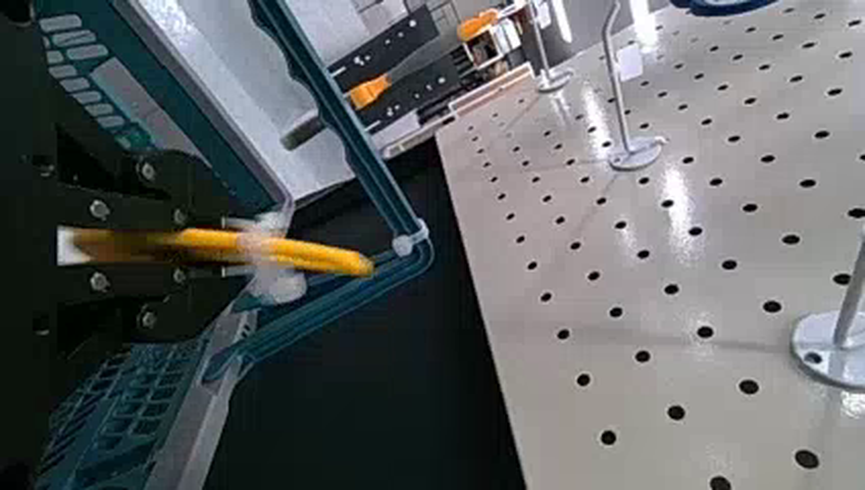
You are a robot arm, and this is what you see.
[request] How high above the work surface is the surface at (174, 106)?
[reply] Approximately 171 mm
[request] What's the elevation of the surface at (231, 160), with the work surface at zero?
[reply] Approximately 122 mm
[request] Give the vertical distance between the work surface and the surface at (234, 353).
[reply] Approximately 81 mm
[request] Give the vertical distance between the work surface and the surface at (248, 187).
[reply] Approximately 100 mm
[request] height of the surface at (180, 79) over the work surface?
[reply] Approximately 182 mm
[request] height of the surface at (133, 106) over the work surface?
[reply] Approximately 184 mm
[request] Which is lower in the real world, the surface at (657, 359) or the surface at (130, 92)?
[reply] The surface at (657, 359)
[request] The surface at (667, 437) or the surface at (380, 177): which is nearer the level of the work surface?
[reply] The surface at (667, 437)
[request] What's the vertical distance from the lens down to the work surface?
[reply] Approximately 192 mm
